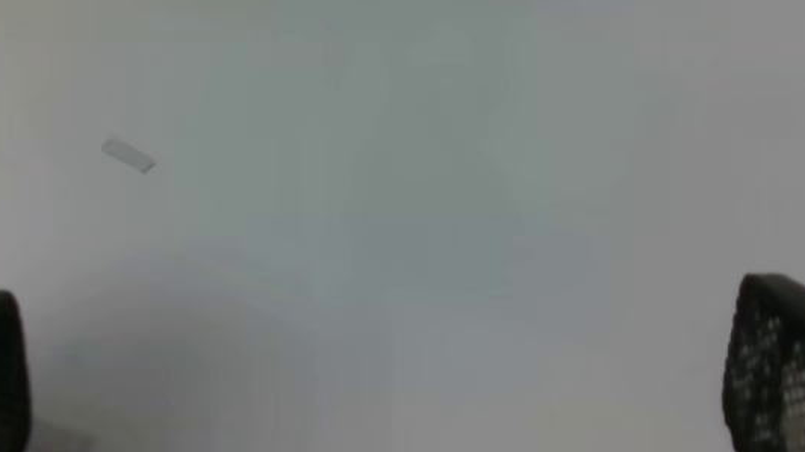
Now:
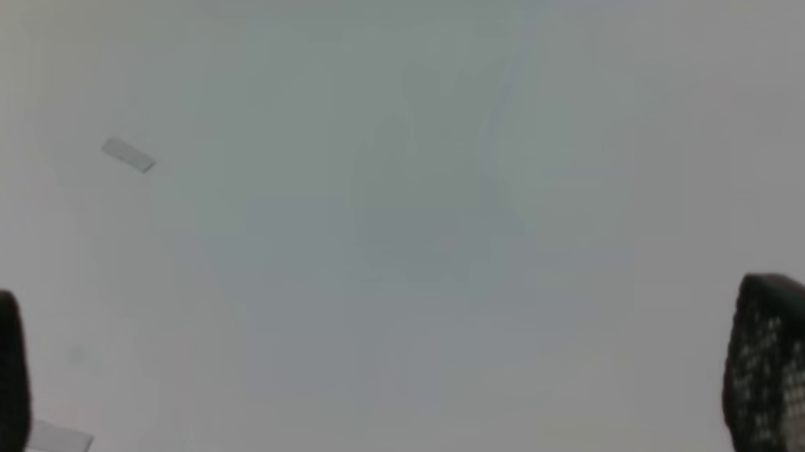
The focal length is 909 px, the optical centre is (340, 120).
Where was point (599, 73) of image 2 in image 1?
[598, 73]
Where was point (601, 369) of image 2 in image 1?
[599, 370]
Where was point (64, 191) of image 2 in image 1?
[63, 191]
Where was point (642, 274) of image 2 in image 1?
[640, 274]
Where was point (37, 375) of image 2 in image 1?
[35, 376]
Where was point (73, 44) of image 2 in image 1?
[72, 44]
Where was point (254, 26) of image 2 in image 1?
[253, 26]
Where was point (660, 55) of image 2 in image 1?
[659, 55]
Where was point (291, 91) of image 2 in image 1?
[290, 91]
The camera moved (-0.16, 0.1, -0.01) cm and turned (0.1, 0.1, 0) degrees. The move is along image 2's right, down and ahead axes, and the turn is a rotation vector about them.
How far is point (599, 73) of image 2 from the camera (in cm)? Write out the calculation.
Match in image 1: (598, 73)
Lens distortion: small
Corrected for the turn = (598, 73) rotated by (-0.1, -0.1, 0) degrees = (596, 75)
Shift in x = 596 − 599 = -3 px, too small to triangulate
Depth by eye ≈ 45.7 cm
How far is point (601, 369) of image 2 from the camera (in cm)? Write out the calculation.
Match in image 1: (599, 370)
Lens distortion: small
Corrected for the turn = (599, 370) rotated by (-0.1, -0.1, 0) degrees = (597, 372)
Shift in x = 597 − 601 = -4 px, too small to triangulate
Depth by eye ≈ 35.6 cm
